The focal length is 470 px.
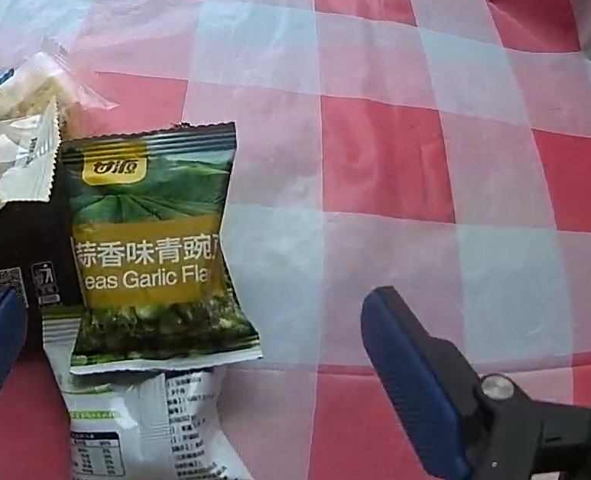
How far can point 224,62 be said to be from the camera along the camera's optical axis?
19.1cm

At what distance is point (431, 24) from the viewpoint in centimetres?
22.6

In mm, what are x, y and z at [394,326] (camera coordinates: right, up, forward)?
(23, -20, 106)

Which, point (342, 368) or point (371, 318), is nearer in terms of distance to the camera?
point (371, 318)

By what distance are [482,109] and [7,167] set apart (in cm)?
20.2

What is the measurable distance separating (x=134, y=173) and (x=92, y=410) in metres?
0.069

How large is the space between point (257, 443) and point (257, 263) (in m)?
0.061

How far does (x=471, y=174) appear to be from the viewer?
0.633 feet

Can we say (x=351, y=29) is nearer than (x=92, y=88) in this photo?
No

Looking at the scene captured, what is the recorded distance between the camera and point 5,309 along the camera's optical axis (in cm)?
9.5

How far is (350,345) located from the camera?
0.156m

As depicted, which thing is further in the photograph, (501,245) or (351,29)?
(351,29)

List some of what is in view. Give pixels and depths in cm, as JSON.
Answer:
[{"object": "red-and-white checked plastic worktop", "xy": [341, 8], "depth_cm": 21.8}]

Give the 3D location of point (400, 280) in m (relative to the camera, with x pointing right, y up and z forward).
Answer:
(0.038, -0.015, 0.169)

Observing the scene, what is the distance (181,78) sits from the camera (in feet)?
0.602

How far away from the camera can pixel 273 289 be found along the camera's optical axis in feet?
0.520

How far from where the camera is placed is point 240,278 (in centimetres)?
15.7

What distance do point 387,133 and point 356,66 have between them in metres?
0.037
